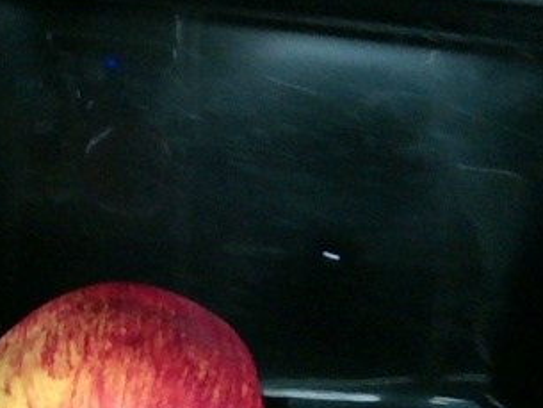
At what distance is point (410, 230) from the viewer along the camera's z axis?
33.6 cm

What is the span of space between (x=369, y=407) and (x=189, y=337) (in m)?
0.229

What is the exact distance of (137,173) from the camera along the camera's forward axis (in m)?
0.304

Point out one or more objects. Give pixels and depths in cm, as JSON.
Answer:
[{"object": "box", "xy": [333, 164], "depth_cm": 32.1}]

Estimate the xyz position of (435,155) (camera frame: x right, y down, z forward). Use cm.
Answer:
(7.3, -2.2, 33.0)

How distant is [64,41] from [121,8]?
0.028 metres

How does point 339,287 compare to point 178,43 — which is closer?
point 178,43

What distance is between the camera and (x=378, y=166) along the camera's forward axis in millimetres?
326

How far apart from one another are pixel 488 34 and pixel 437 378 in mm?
166

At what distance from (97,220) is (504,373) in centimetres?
21.4

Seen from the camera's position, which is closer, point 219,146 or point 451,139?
point 219,146

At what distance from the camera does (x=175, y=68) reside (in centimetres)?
29.7

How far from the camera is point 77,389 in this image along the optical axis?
128mm

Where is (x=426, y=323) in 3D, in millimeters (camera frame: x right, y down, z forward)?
(73, 57, 349)

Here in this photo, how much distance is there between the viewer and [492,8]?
0.784 ft

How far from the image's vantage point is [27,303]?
12.13 inches

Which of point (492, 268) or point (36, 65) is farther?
point (492, 268)

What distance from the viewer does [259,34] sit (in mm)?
302
